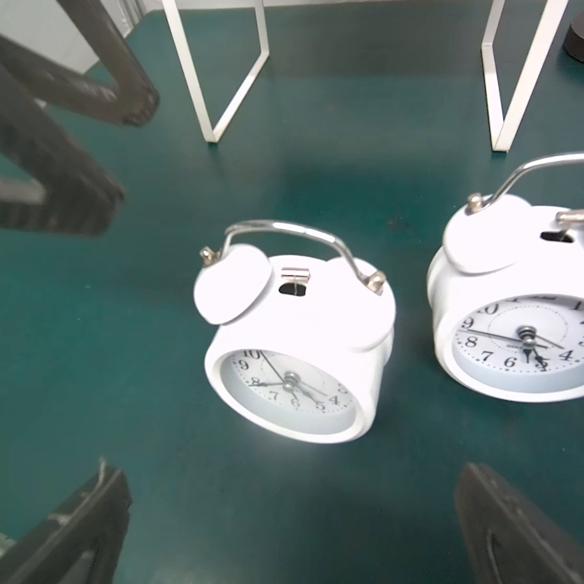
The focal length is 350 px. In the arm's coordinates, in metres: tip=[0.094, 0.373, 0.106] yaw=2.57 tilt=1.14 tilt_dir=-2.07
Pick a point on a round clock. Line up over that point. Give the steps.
Round clock: pixel (542, 330)
Spot straight below the gripper: (320, 535)
Error right in the image ≈ 0.111 m
Error up in the image ≈ 0.071 m
Image right, in the arm's axes = (cos(yaw), sin(yaw)) = (cos(2.57), sin(2.57)) = (-0.841, 0.541)
Image up, in the arm's axes = (-sin(yaw), cos(yaw)) = (-0.541, -0.841)
Move = error right × image right + error up × image up = 0.111 × (-0.841, 0.541) + 0.071 × (-0.541, -0.841) = (-0.132, 0.000) m
Target = tip + move = (0.094, 0.373) + (-0.132, 0.000) = (-0.038, 0.373) m
Distance to move = √((-0.132)² + 0.000²) = 0.132 m
Lined up before moving (within 0.02 m)? 0.132 ≥ 0.02, so no
